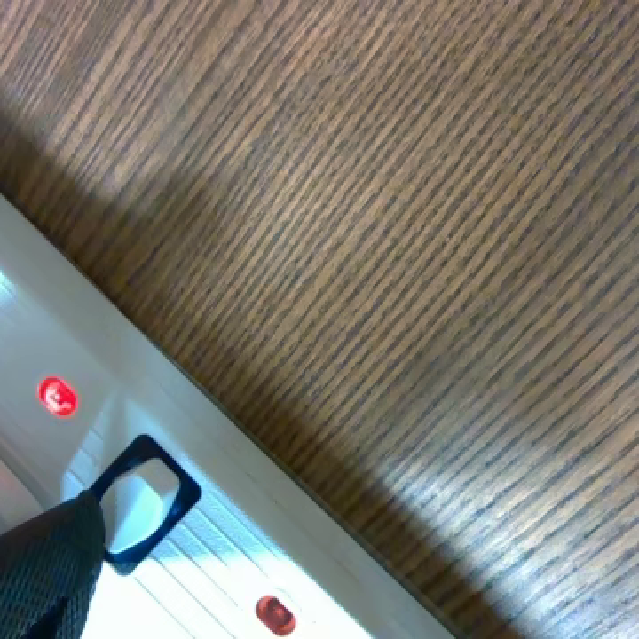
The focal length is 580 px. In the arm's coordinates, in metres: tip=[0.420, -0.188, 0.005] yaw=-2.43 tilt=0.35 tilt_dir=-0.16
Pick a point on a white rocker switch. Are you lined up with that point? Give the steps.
White rocker switch: at (139, 501)
Spot straight below the gripper: (399, 488)
Offset right in the picture ≈ -0.041 m
Offset up in the picture ≈ 0.003 m
Picture right, in the arm's axes = (cos(yaw), sin(yaw)) = (cos(-2.43), sin(-2.43)) = (-0.757, -0.653)
Picture up, in the arm's axes = (-sin(yaw), cos(yaw)) = (0.653, -0.757)
Move = offset right × picture right + offset up × picture up = -0.041 × (-0.757, -0.653) + 0.003 × (0.653, -0.757) = (0.033, 0.025) m
Target = tip + move = (0.420, -0.188) + (0.033, 0.025) = (0.453, -0.163) m
Length of the move = √(0.033² + 0.025²) = 0.041 m
Lined up (within 0.02 m)? 0.041 ≥ 0.02, so no
